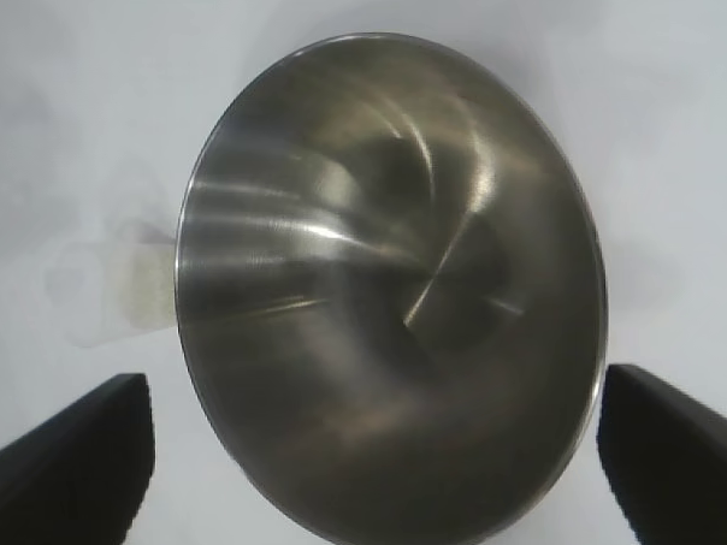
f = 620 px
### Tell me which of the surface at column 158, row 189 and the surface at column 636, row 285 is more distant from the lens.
The surface at column 158, row 189

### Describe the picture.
A large shiny silver bowl sits on a pale surface with a whitish translucent object partly hidden at its left, and dark gripper fingers show at the lower corners.

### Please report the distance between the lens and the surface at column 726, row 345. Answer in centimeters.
25.5 centimetres

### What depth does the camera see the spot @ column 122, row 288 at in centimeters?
42.1 centimetres

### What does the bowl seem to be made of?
Shiny metal, likely stainless steel

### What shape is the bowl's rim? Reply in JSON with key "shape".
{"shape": "round"}

